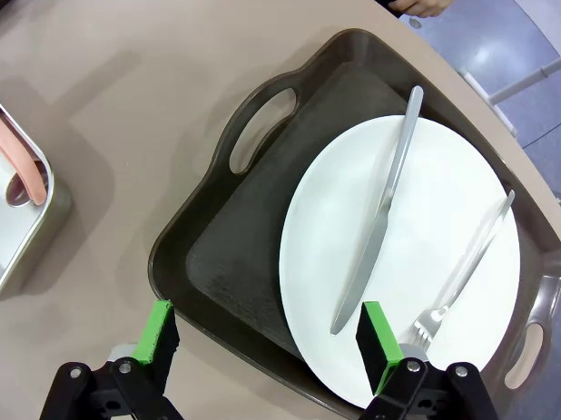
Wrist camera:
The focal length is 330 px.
1. Pixel 349,70: how much farther than pixel 224,300, in cm? Roughly is fine.
5
2. Work out how far pixel 93,29 is from the camera's viewpoint. Use cm. Roughly is fine.
24
3. How far into the scene is pixel 154,199, counting from the camera, in cm? Roughly is fine.
24
4. What's the depth to pixel 176,208, in cm? Roughly is fine.
24
